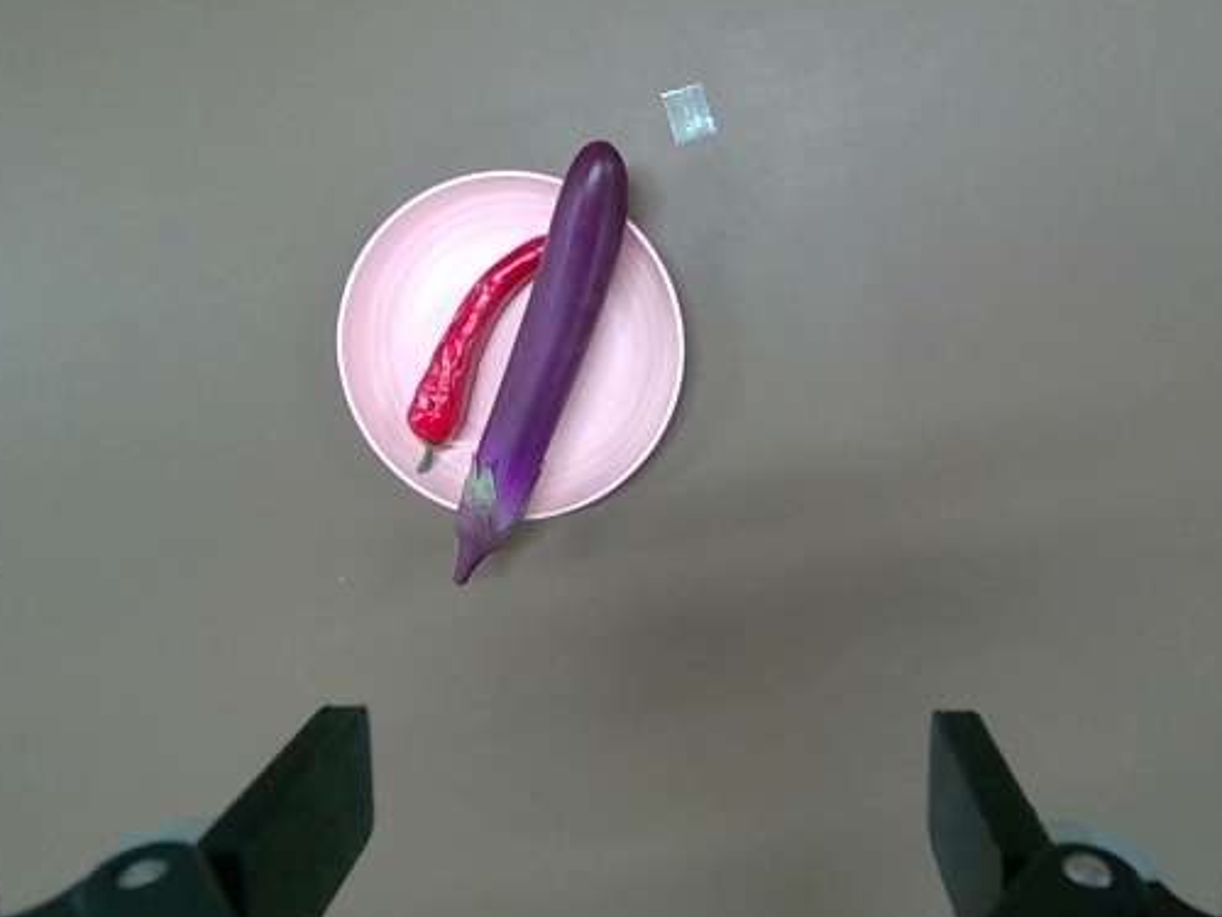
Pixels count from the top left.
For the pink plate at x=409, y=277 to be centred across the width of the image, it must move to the right.
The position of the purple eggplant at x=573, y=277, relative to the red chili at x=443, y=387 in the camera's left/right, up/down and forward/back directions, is 8 centimetres to the right, 6 centimetres up and 2 centimetres back.
